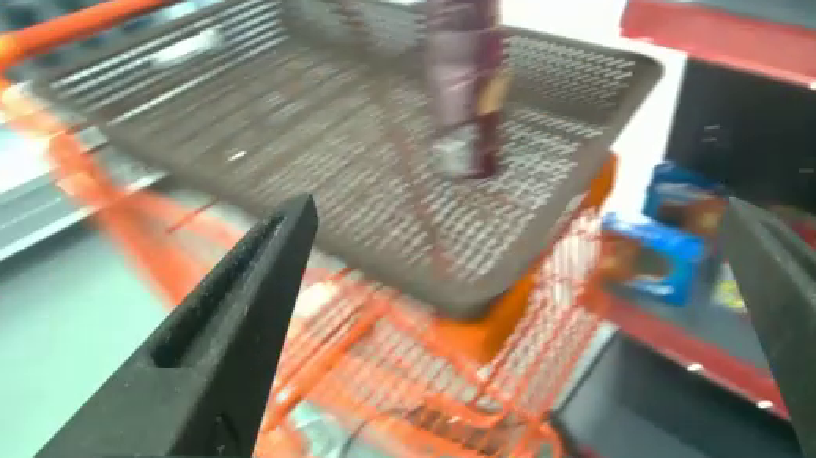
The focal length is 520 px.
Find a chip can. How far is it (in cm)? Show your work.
Location: (462, 63)
Edges: (426, 67), (502, 63)
Size in the image = √((502 - 426)² + (67 - 63)²) = 76 px
Actual size ≈ 5.7 cm
Distance = focal length · actual size / size in the image = 520 · 5.7 / 76 = 39.0 cm
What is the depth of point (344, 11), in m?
0.600
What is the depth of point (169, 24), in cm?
52.3
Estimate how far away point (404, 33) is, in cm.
57.9
